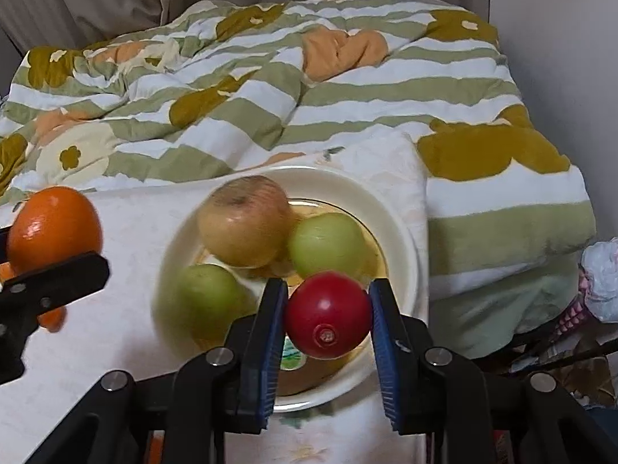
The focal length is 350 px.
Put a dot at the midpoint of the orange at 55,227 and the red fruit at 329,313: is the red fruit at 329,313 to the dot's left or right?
right
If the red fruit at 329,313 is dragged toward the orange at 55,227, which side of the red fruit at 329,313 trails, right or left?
right
